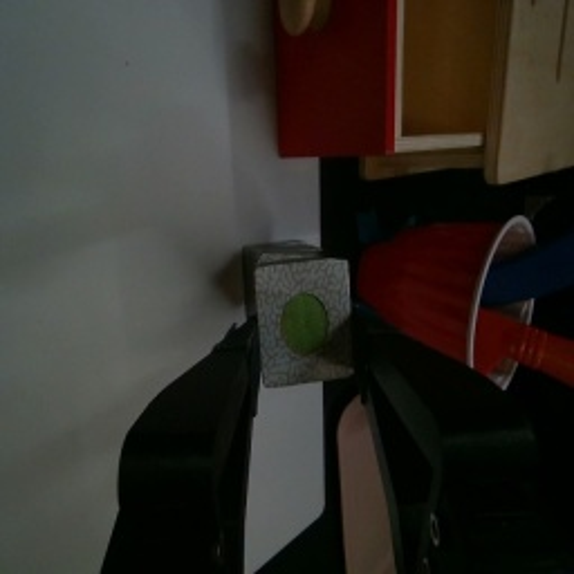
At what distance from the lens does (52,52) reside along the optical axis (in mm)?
189

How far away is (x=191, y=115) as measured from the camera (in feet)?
0.786

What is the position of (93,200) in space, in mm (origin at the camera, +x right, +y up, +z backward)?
(-119, 39, -210)

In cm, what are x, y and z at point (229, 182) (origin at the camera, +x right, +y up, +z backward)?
(-4.5, 5.9, -26.5)

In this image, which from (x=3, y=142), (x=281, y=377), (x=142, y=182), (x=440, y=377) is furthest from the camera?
(x=142, y=182)

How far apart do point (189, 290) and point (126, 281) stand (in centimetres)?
4.4

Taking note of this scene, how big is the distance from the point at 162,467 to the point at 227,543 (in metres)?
0.037

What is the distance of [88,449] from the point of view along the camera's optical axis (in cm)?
22.9

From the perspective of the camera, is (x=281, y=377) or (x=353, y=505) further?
(x=353, y=505)

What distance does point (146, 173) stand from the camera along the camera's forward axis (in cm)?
22.7

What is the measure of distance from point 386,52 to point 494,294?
0.183 meters

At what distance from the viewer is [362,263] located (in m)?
0.367

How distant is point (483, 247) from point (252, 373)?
230 millimetres

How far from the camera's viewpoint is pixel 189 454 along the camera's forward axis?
0.232ft

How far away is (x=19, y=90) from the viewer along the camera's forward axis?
18.2 cm

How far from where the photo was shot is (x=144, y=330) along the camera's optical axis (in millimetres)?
241

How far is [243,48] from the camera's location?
0.838ft

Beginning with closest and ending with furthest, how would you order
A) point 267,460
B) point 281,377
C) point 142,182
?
point 281,377 < point 142,182 < point 267,460

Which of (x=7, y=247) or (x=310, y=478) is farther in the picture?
(x=310, y=478)

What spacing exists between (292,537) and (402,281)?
0.225 m

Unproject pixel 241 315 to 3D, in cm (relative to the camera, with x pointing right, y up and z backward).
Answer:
(-4.0, -1.7, -28.8)

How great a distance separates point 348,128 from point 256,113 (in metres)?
0.079

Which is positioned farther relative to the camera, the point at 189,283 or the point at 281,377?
the point at 189,283
